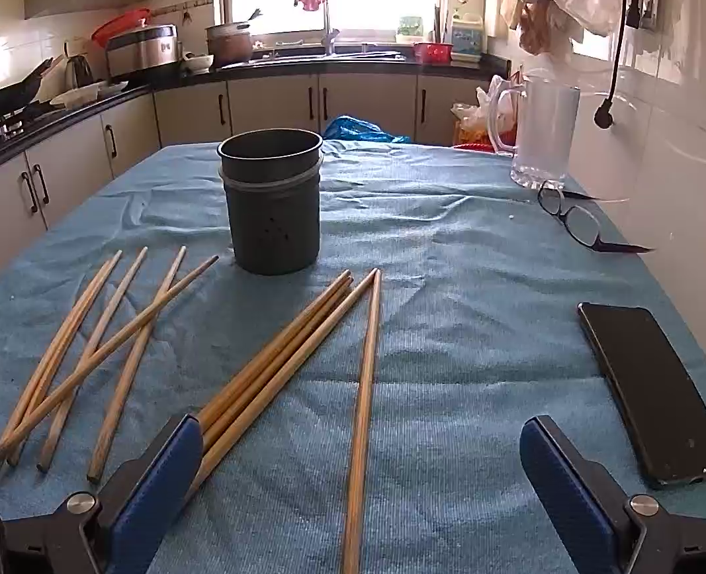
<question>Camera distance of the spot at (x=448, y=63)?
a. 1.38 m b. 13.41 m c. 6.28 m d. 2.94 m</question>
<answer>a.</answer>
<question>Relative to the camera, is the spot at (x=257, y=109) nearer than the spot at (x=323, y=215)?
a. Yes b. No</question>
<answer>b.</answer>
<question>Are the camera and the spot at (x=570, y=178) separated by more than 1.3 m?
a. Yes b. No</question>
<answer>b.</answer>
